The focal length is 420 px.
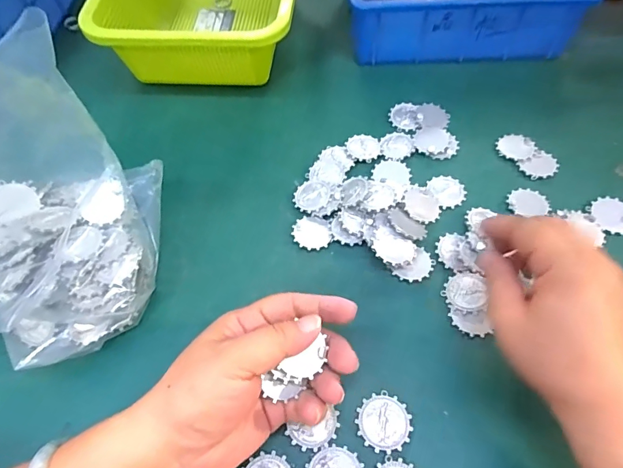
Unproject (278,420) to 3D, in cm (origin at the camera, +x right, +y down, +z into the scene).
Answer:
(-2.0, 10.9, 24.4)

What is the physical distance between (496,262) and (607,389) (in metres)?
0.09

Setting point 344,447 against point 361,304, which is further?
point 361,304

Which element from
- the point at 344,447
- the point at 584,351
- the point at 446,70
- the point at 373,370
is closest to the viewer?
the point at 584,351

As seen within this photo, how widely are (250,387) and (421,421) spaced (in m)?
0.12

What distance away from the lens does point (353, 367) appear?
9.44 inches

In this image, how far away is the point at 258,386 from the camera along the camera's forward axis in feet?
0.71

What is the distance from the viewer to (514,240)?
0.778ft

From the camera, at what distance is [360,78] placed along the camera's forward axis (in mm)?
438

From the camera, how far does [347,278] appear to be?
31.7 cm

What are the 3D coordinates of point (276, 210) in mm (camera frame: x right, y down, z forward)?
(-30, -20, 353)

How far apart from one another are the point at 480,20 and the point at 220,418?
0.42 m

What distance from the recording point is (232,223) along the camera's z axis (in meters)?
0.35

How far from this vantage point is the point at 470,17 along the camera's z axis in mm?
409

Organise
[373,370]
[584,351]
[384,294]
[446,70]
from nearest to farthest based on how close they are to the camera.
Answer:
[584,351] < [373,370] < [384,294] < [446,70]

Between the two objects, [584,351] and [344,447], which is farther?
[344,447]

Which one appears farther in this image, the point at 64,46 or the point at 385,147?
the point at 64,46

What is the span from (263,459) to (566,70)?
468 mm

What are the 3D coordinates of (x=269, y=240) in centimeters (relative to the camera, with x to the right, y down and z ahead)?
(-3.5, 0.5, 33.9)

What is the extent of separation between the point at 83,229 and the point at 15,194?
0.210 ft

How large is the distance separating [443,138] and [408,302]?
169 mm

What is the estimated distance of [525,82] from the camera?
0.43 meters

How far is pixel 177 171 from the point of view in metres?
0.38
